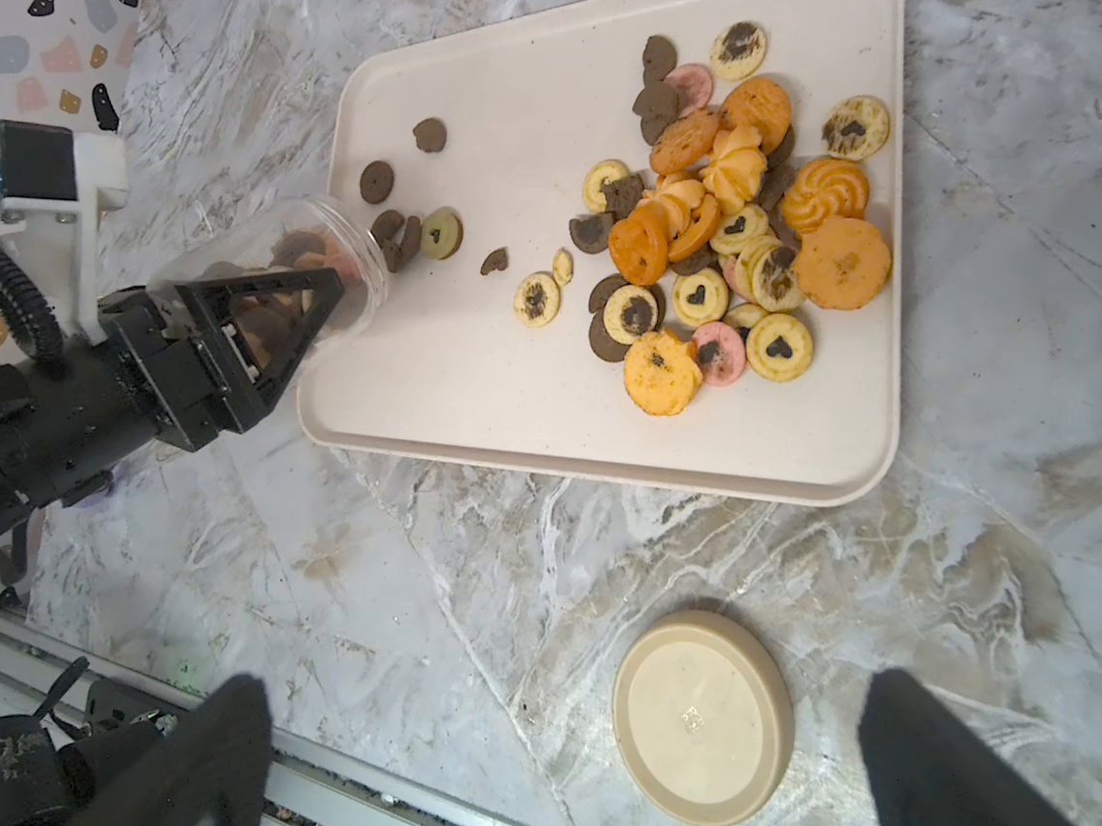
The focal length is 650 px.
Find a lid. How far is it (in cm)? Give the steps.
Position in the image: (704, 713)
Edge pixels: (652, 801), (754, 635)
Apparent size = √((754 − 652)² + (801 − 635)²) = 195 px
Actual size ≈ 8.7 cm
Depth = focal length × actual size ÷ apparent size = 650 × 8.7 ÷ 195 = 29.0 cm
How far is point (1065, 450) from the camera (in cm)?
26.8
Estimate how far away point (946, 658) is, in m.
0.275
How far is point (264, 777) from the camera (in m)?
0.097
